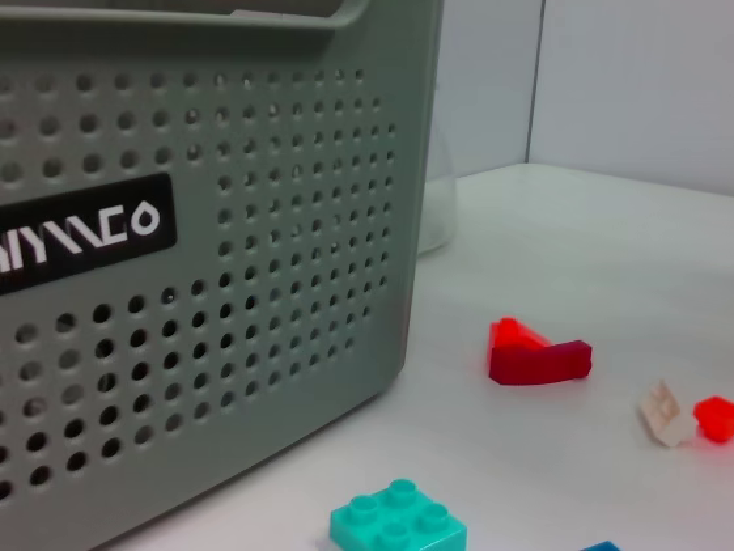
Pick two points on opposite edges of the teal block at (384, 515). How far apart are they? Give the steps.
Real size ≈ 3.8 cm
Endpoints: (331, 515), (452, 515)
Size in the image = 452 - 331 = 121 px
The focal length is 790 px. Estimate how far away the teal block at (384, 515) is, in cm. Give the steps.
Depth = focal length × real size / size in the image = 790 × 3.8 / 121 = 24.8 cm
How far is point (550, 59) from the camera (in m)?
0.879
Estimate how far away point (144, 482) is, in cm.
24.1
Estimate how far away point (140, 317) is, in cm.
22.6
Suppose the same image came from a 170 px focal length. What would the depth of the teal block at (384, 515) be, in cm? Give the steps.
Depth = focal length × real size / size in the image = 170 × 3.8 / 121 = 5.3 cm
